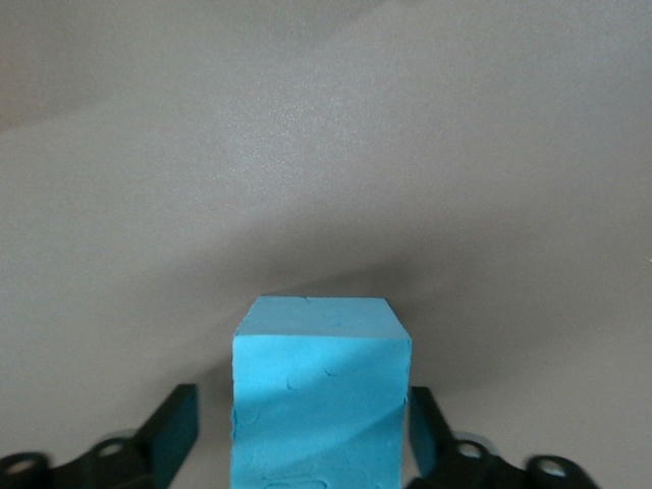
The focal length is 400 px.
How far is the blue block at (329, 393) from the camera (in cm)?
13.6
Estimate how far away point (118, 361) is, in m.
0.19
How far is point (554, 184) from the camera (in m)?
0.19
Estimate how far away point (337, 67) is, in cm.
17.7
